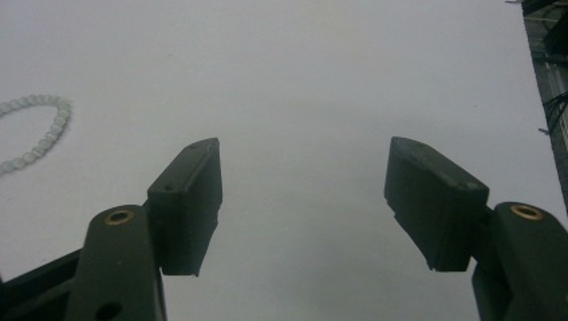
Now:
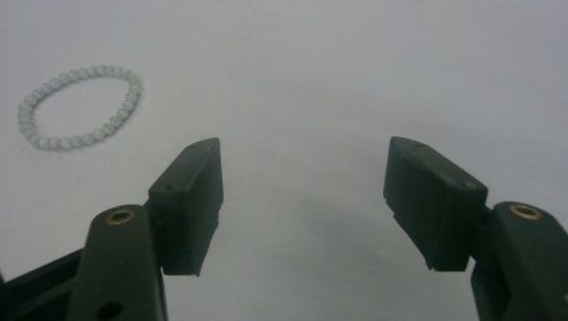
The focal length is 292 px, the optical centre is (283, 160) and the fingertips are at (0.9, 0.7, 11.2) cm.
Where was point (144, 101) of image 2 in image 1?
[74, 123]
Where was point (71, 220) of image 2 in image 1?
[4, 238]
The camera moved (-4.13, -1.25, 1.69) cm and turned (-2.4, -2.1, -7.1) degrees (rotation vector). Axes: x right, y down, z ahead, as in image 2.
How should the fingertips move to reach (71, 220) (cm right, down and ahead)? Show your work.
Match in image 1: (4, 238)
Lens distortion: small
Corrected for the turn = (4, 238) rotated by (2.4, 2.1, 7.1) degrees = (19, 190)
Parallax in x = 19 − 71 = -52 px
Pixels from centre = 19 − 283 = -264 px
Depth = (focal length × move right − pixels from centre × move ahead) / parallax = (292 × (-4.13) − (-264) × 1.69) / (-52) = (-1205.96 − (-446.16)) / (-52) = -759.8 / (-52) = 14.6 cm
Right of the camera = (x − centre x) × depth / focal length = (71 − 283) × 14.6 / 292 = -10.6 cm
Down from the camera = (y − centre y) × depth / focal length = (220 − 160) × 14.6 / 292 = 3.0 cm
From the fingertips = (right, down, depth) − fingertips = (-10.6, 3.0, 14.6) − (0.9, 0.7, 11.2) = (-11.5, 2.3, 3.4) cm
Would the fingertips close on that exact spot? no
